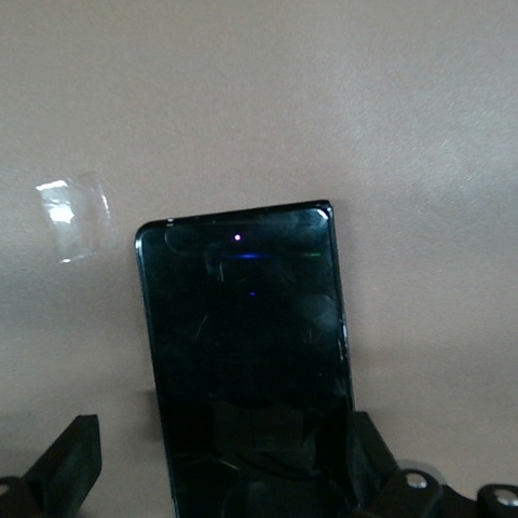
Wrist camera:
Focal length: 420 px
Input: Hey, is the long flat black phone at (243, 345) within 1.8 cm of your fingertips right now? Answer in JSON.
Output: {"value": false}
